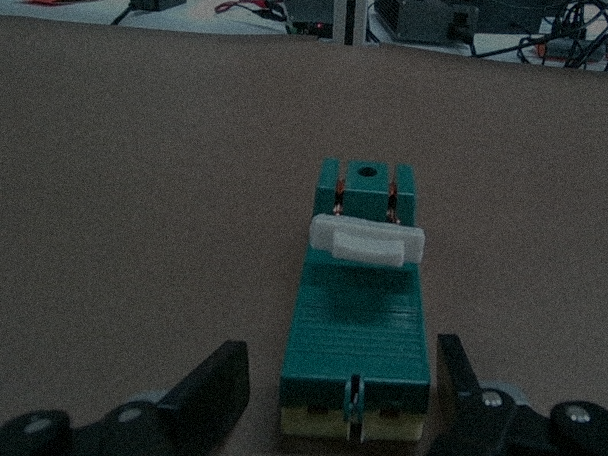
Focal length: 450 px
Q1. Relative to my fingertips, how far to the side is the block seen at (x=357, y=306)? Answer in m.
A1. right by 0.006

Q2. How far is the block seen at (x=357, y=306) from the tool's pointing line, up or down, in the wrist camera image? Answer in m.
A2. up by 0.025

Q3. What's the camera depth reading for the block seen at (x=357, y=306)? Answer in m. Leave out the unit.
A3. 0.143

